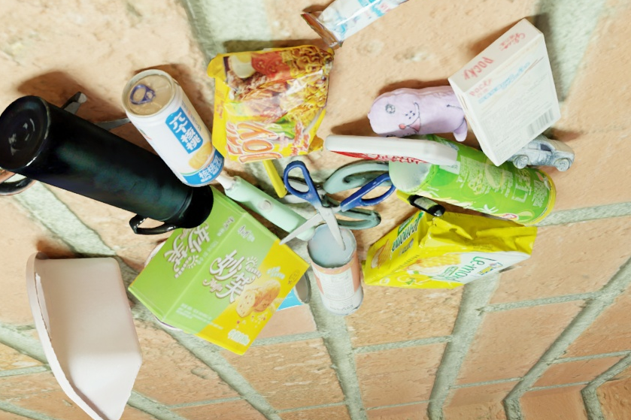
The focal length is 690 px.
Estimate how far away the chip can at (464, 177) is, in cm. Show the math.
Edge pixels: (388, 163), (555, 199)
Real size across the line of sight ~ 19.6 cm
Size in the image = sqrt((555 - 388)**2 + (199 - 163)**2) = 171 px
Depth = focal length * real size / size in the image = 690 * 19.6 / 171 = 79.1 cm
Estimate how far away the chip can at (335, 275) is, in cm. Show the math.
Edge pixels: (324, 224), (345, 315)
Real size across the line of sight ~ 13.9 cm
Size in the image = sqrt((345 - 324)**2 + (315 - 224)**2) = 93 px
Depth = focal length * real size / size in the image = 690 * 13.9 / 93 = 103.1 cm
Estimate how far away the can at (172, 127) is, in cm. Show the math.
Edge pixels: (133, 76), (216, 177)
Real size across the line of sight ~ 12.4 cm
Size in the image = sqrt((216 - 133)**2 + (177 - 76)**2) = 131 px
Depth = focal length * real size / size in the image = 690 * 12.4 / 131 = 65.3 cm
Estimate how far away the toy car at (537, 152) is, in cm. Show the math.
Edge pixels: (510, 158), (573, 161)
Real size across the line of sight ~ 7.1 cm
Size in the image = sqrt((573 - 510)**2 + (161 - 158)**2) = 63 px
Depth = focal length * real size / size in the image = 690 * 7.1 / 63 = 77.8 cm
